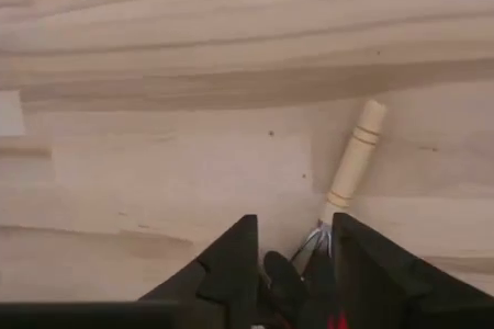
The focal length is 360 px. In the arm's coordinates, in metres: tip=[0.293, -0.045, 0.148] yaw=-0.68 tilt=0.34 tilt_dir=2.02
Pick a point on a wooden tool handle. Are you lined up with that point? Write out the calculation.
Wooden tool handle: at (367, 132)
Going straight down, the gripper lands at: (343, 147)
Gap right in the picture ≈ 0.016 m
Gap up in the picture ≈ 0.014 m
Picture right, in the arm's axes = (cos(yaw), sin(yaw)) = (cos(-0.68), sin(-0.68)) = (0.778, -0.629)
Picture up, in the arm's axes = (-sin(yaw), cos(yaw)) = (0.629, 0.778)
Move = gap right * picture right + gap up * picture up = 0.016 * (0.778, -0.629) + 0.014 * (0.629, 0.778) = (0.021, 0.001) m
Target = tip + move = (0.293, -0.045) + (0.021, 0.001) = (0.314, -0.044) m
Length of the move = sqrt(0.021^2 + 0.001^2) = 0.021 m
Lined up (within 0.02 m)? 0.021 >= 0.02, so no
